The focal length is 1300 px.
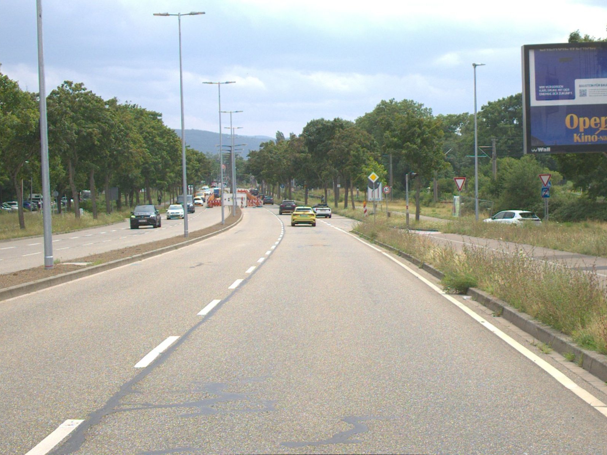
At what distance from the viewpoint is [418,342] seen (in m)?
14.1

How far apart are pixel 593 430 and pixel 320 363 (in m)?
3.87

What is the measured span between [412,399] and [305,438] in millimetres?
1863

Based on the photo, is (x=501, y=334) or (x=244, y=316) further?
(x=244, y=316)

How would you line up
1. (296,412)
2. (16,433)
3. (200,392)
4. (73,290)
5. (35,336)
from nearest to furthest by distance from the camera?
(16,433), (296,412), (200,392), (35,336), (73,290)

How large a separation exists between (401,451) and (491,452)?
0.56 metres

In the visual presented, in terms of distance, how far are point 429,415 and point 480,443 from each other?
3.54ft

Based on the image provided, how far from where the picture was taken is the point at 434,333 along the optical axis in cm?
1501

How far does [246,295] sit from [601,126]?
15687mm

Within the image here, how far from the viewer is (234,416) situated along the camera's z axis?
30.4ft

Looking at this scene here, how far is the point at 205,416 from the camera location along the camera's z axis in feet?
30.1

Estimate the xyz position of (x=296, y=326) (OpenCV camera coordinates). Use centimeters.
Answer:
(-9, 121, 1595)

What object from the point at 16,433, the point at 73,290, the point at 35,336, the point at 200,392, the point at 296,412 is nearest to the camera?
the point at 16,433

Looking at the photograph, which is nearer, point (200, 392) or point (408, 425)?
point (408, 425)

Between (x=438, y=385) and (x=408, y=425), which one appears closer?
(x=408, y=425)

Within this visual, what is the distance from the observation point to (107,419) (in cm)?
921

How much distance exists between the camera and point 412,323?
1638 centimetres

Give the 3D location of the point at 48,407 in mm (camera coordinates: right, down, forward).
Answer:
(-1891, 1325, 9666)

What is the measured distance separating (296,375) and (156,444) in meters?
3.24

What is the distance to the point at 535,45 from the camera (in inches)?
1319

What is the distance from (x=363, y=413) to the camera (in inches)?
371

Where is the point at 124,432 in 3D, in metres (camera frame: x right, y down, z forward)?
(-1.18, 1.35, 8.62)

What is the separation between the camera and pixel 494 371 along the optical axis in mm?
11676
